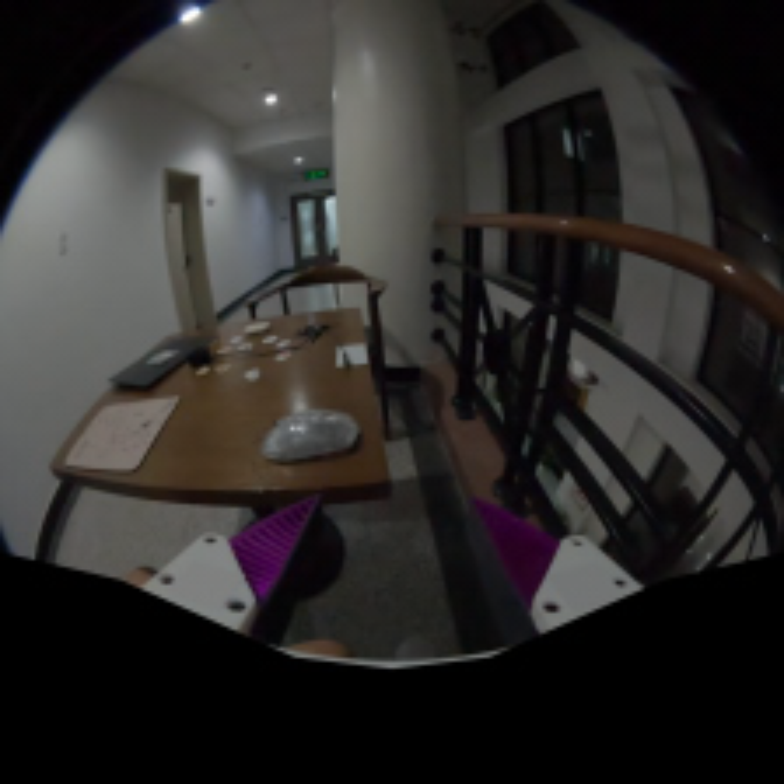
Which horizontal direction in the frame leads the wooden handrail at <589, 229> to the grey computer mouse at <313, 432>?
a) left
b) right
a)
To end up at the wooden handrail at <589, 229>, should the corridor at <264, 194> be nudged left or right?
a) left
b) right
b)
Which is it for the corridor at <264, 194> to reach the grey computer mouse at <313, 432>: farther from the camera, or closer to it?
a) farther
b) closer
b)
The corridor at <264, 194> is the target. Does the wooden handrail at <589, 229> need to go farther from the camera or closer to it to reach it? Choose one.
a) closer
b) farther
b)
Moving the wooden handrail at <589, 229> toward the grey computer mouse at <313, 432>: up or down, as seen in the picture?
a) up
b) down
b)
Up or down in the image: which way must the grey computer mouse at <313, 432> move to reach the corridor at <264, 194>?
a) up
b) down
a)
